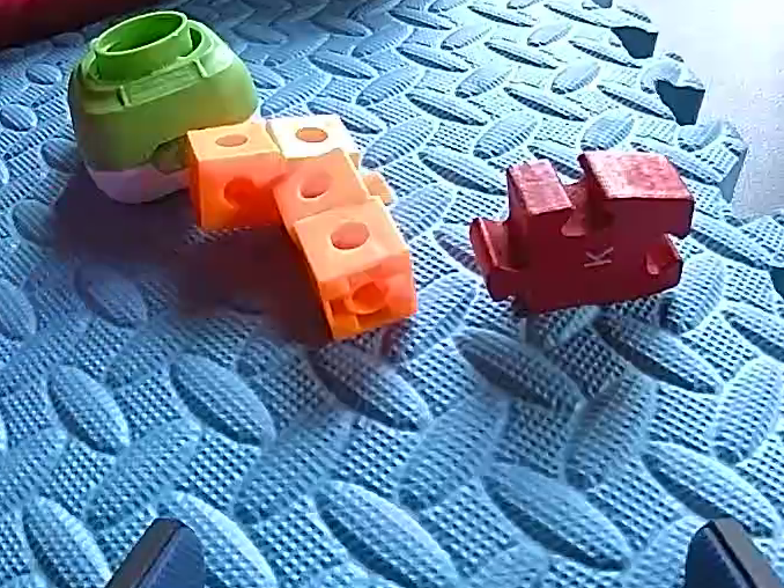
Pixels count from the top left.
[request] To keep a napkin apart from the red wooden block at pixel [584, 229], which side of the photo, right or left, should it be placed on?
[reply] Left.
[request] When passing the green toy over to the red wooden block at pixel [584, 229], does the object travel leftward in the photo?
[reply] No.
[request] Which image half, right or left, should the arm drop a lid in so it is on the other side from the green toy?
[reply] Right.
